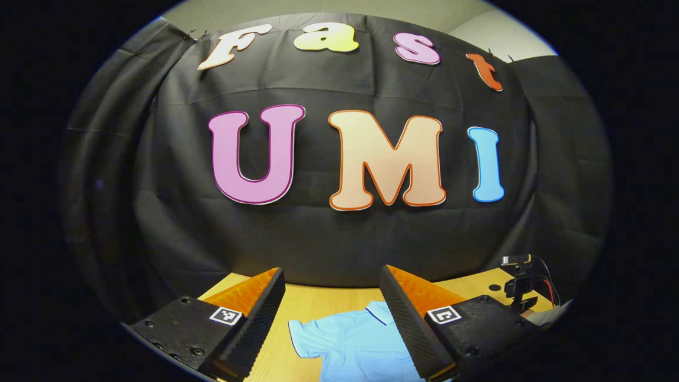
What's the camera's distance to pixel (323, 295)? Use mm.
483 millimeters
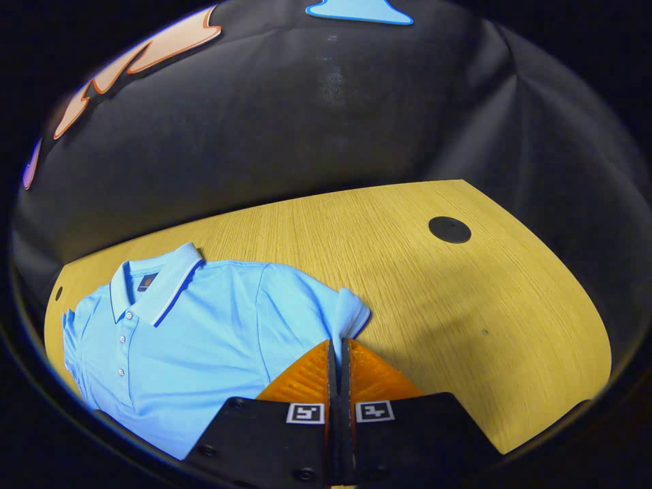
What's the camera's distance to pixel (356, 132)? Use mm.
268 millimeters
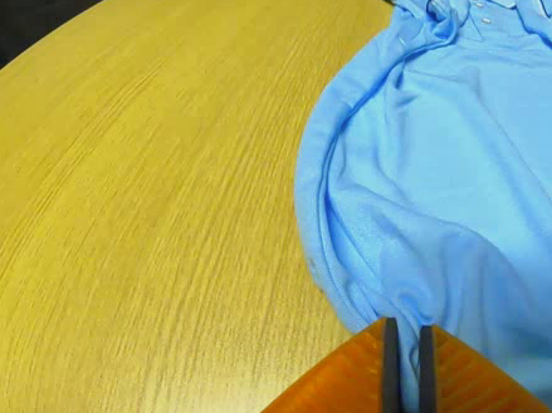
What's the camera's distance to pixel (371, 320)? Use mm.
147 millimeters
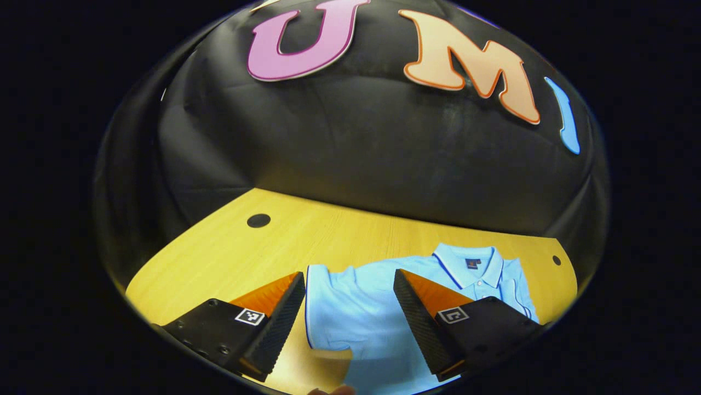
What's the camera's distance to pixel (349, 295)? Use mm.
197 millimeters
